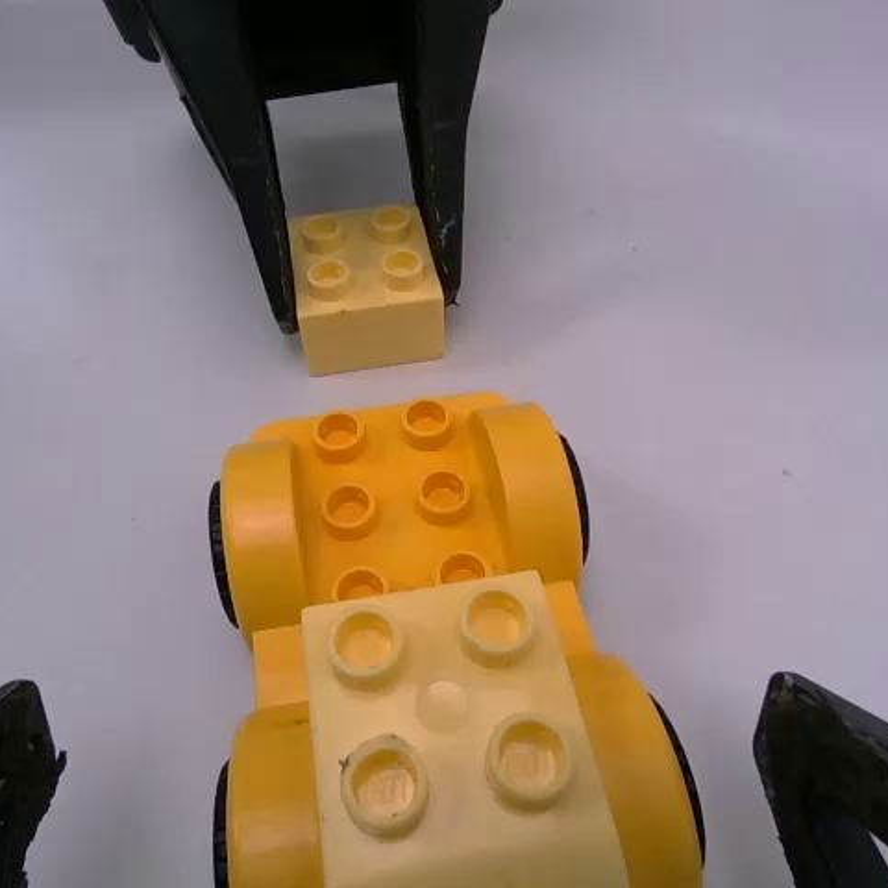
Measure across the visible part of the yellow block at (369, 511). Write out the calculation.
True span ≈ 5.5 cm
Edge pixels: (223, 536), (571, 477)
Span in the image = √((571 − 223)² + (536 − 477)²) = 353 px
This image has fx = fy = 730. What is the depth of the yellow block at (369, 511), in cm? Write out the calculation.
Distance = focal length × true span / span in the image = 730 × 5.5 / 353 = 11.4 cm
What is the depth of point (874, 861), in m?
0.079
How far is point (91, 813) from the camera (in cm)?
11.6
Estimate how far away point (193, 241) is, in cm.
20.4
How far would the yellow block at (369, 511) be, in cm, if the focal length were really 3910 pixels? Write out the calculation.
Distance = focal length × true span / span in the image = 3910 × 5.5 / 353 = 60.9 cm
